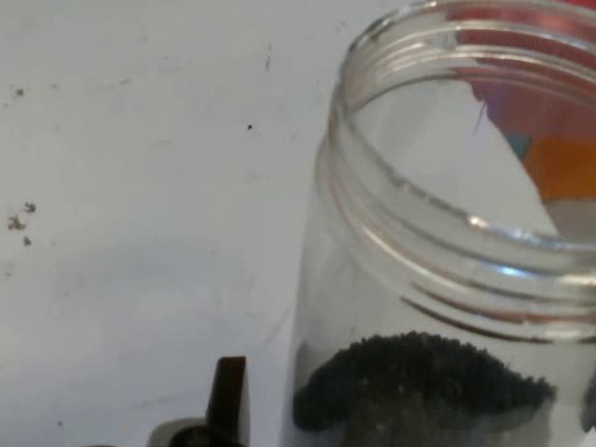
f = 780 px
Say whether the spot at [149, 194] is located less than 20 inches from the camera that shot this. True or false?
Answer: True
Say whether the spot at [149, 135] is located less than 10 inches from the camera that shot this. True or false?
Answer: False
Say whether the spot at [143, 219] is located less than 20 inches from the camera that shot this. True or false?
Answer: True
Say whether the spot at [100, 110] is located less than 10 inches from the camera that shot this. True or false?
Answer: False
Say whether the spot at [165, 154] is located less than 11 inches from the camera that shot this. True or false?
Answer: False
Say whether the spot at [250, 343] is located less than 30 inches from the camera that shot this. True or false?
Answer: True
